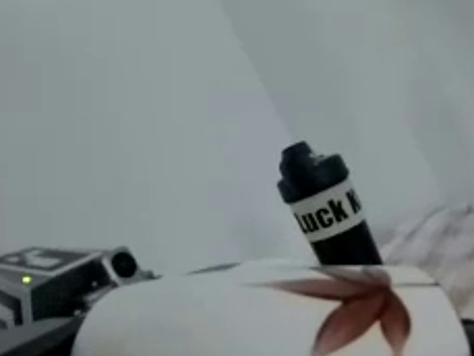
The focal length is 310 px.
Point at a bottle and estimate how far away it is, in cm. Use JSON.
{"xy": [319, 208], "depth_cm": 34.0}
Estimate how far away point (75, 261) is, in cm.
17.2
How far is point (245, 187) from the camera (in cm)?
67.4
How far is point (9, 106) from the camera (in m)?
0.495
